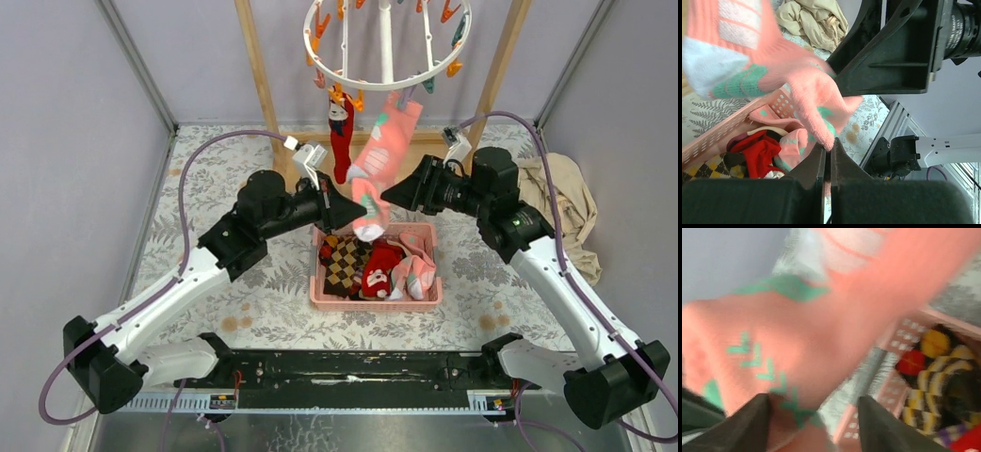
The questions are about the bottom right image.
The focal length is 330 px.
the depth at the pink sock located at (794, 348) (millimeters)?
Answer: 140 mm.
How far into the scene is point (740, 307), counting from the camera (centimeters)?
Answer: 15.5 cm.
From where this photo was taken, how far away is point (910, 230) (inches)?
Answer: 4.8 in.
